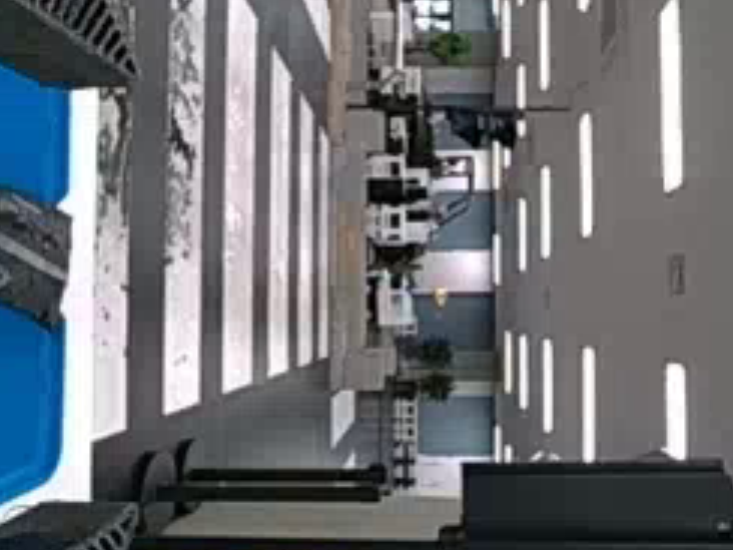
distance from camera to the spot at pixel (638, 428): 486.1 cm
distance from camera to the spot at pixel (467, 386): 1196.5 cm
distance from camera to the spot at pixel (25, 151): 46.3 cm
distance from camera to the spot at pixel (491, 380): 1191.7 cm
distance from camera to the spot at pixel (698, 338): 385.5 cm
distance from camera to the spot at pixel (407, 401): 1163.3 cm
